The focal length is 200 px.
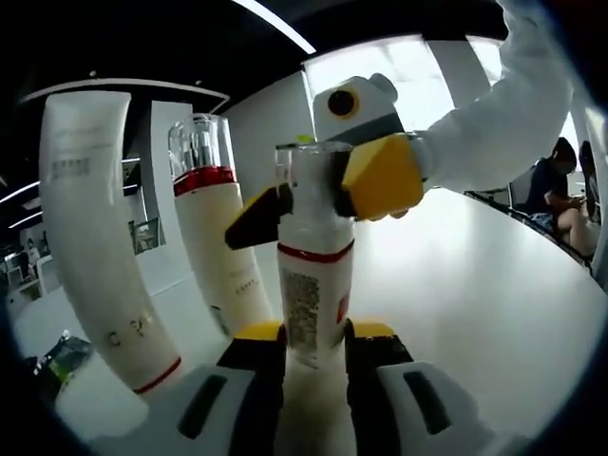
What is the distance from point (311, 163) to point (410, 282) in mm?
166

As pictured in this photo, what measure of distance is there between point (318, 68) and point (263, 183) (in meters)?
1.849

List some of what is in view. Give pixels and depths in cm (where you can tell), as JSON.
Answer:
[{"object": "pump bottle", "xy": [214, 218], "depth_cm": 10.8}, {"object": "small bottle", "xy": [314, 284], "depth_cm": 7.7}, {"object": "tall tube", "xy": [90, 238]}, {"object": "worktop", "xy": [495, 284]}]

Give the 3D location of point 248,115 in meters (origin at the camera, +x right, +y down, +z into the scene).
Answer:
(-0.914, -1.744, 2.658)

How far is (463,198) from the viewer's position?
574 mm

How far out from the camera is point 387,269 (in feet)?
0.705

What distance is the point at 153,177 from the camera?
6.244ft

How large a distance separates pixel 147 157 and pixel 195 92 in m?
1.195

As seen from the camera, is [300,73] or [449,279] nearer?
[449,279]

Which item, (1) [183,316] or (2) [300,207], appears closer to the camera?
(2) [300,207]

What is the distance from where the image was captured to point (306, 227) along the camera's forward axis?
71mm

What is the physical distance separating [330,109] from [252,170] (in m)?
2.872

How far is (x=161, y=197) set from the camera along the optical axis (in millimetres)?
2019

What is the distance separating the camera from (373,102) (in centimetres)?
12.9

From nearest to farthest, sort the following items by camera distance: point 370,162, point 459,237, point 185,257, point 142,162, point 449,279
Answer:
point 370,162 < point 449,279 < point 459,237 < point 185,257 < point 142,162

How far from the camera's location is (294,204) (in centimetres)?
7.0

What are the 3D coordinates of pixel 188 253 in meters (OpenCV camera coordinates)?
(-0.079, 0.016, 0.115)

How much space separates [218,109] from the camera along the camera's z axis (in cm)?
290.4
